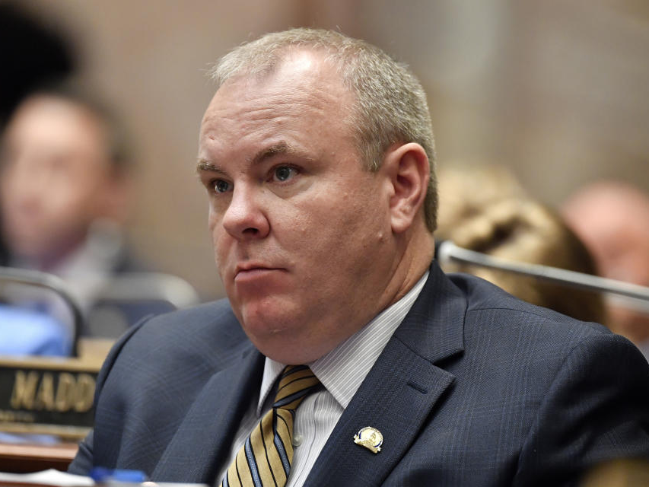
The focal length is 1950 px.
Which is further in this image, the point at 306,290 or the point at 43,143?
the point at 43,143

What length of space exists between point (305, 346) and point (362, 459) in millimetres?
388

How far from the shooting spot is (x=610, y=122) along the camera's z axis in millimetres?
13802

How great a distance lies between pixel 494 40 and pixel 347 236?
33.4 feet

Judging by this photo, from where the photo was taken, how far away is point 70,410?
576 cm

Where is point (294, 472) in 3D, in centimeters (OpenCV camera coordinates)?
(-6, 46, 395)

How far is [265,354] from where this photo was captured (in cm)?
421

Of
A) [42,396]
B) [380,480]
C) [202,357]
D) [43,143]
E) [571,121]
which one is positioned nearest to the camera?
[380,480]

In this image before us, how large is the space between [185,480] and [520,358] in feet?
2.73

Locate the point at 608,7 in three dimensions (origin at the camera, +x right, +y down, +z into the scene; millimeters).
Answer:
(1983, -1646, 13654)

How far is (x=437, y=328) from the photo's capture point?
413 cm

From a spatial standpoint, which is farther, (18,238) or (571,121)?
(571,121)

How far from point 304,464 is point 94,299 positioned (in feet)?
22.2

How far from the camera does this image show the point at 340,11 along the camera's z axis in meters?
14.1

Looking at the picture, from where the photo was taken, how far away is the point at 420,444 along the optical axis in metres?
3.73

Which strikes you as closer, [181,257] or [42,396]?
[42,396]

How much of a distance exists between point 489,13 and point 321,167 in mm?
10249

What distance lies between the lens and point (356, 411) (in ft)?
12.6

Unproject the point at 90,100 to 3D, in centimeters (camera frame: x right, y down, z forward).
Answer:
(-141, -86, 1173)

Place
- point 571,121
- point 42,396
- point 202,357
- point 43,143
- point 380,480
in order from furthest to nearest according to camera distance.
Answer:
point 571,121 > point 43,143 > point 42,396 > point 202,357 > point 380,480

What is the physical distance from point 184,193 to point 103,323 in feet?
17.0

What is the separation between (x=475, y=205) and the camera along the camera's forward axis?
6890 mm

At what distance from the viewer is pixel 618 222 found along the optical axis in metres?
9.99
